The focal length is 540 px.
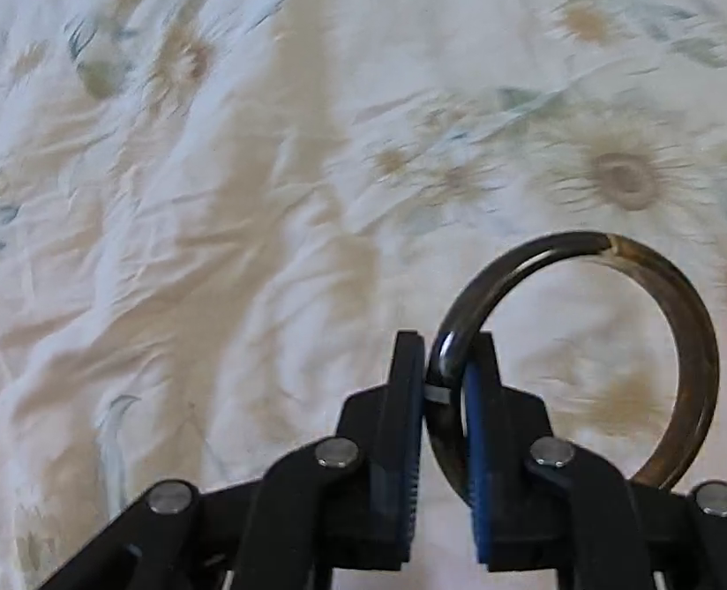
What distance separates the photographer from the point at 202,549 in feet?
0.240

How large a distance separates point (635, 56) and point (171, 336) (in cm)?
41.4

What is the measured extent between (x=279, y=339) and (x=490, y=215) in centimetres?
14.0

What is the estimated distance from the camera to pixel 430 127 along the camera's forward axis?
1.134ft

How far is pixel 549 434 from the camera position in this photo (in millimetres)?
87

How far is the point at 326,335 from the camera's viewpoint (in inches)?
11.09

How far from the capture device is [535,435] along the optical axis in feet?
0.286

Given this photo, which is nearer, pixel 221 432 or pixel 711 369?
pixel 711 369

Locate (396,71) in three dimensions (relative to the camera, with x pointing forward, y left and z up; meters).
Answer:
(0.381, -0.022, 0.166)

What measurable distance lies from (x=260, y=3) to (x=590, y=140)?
0.987ft

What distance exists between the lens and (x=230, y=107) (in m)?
0.334

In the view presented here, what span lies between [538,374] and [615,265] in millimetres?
155

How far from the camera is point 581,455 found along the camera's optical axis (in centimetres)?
7.8

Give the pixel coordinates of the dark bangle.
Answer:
(684, 317)

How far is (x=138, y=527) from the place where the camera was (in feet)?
0.227

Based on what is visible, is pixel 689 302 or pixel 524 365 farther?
pixel 524 365

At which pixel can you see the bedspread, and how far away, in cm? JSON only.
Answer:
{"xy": [242, 160], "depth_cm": 31.8}

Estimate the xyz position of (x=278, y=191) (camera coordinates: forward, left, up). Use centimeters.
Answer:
(32.1, 5.2, 6.1)

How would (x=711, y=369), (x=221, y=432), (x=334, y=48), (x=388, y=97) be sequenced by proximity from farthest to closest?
(x=334, y=48) → (x=388, y=97) → (x=221, y=432) → (x=711, y=369)
